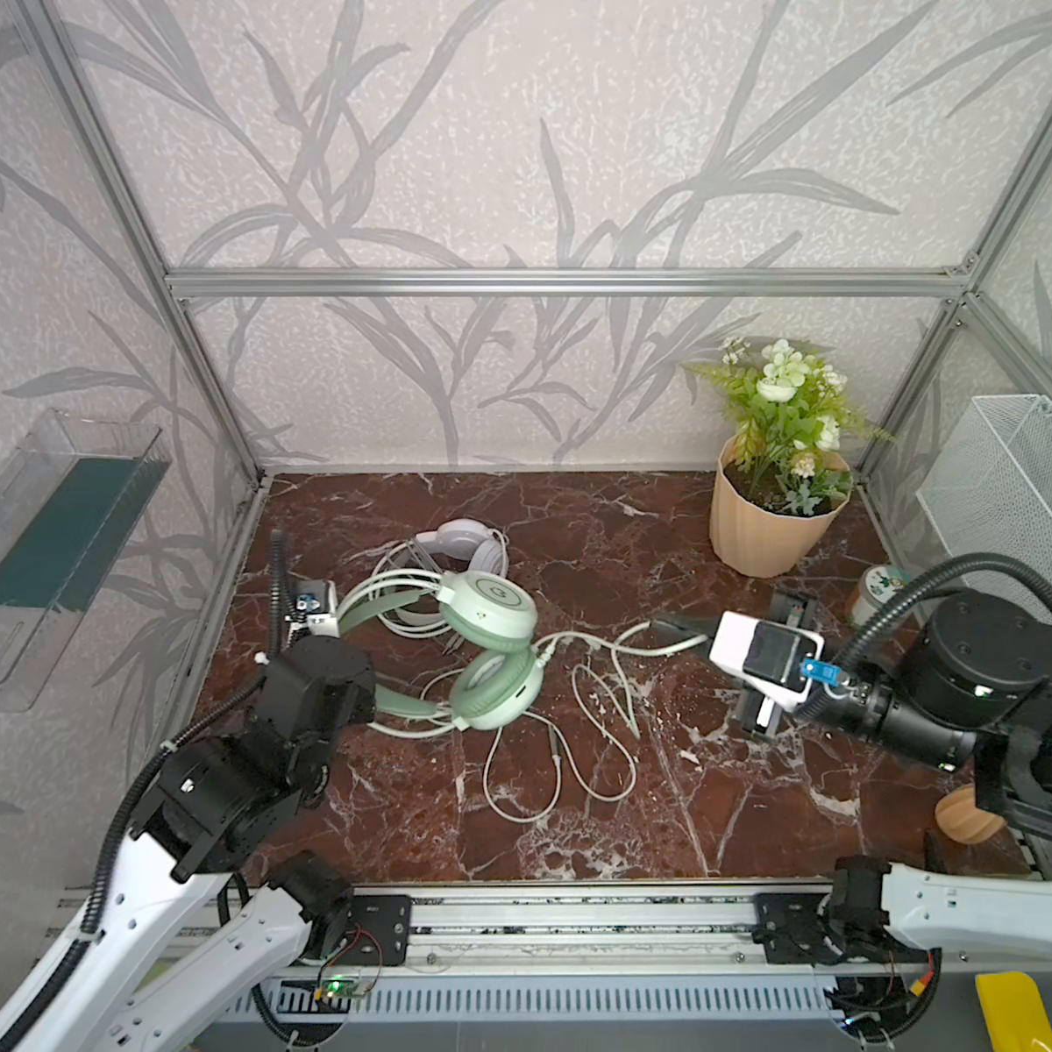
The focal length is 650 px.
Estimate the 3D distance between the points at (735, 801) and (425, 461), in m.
0.804
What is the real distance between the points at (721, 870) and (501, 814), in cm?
28.2
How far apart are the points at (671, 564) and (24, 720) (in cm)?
90.5
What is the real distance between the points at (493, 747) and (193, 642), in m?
0.543
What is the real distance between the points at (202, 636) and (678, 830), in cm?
79.5
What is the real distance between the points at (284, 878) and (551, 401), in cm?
82.7
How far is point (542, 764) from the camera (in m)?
0.885
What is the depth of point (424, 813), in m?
0.840
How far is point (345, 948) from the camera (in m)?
0.718
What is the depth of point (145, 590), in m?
0.954
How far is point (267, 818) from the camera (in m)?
0.454
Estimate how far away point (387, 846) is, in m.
0.816
